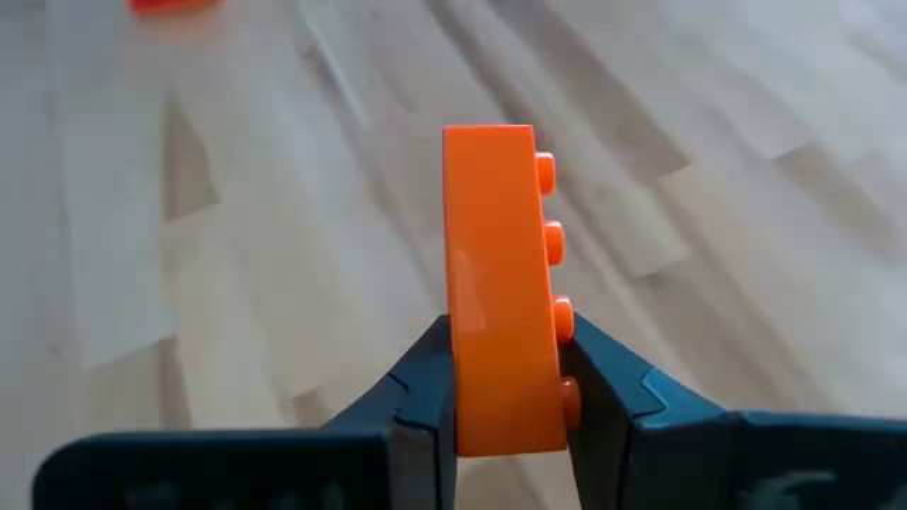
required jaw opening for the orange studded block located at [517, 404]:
20 mm
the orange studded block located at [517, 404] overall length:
66 mm
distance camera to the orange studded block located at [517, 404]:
84 mm
